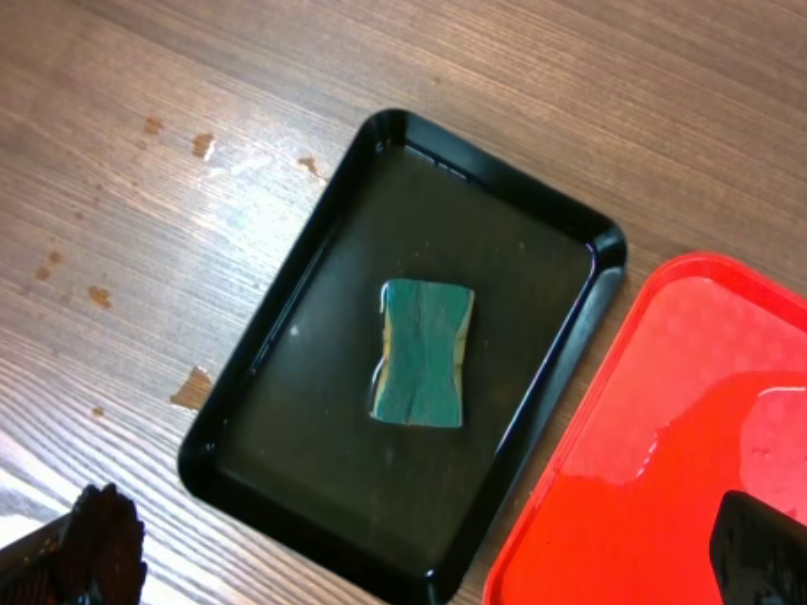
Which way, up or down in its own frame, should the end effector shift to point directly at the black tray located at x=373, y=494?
Move the gripper down.
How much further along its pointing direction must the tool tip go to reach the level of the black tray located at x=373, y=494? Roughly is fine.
Looks like 0.22 metres.
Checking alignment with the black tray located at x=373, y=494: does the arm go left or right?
Hmm, left.
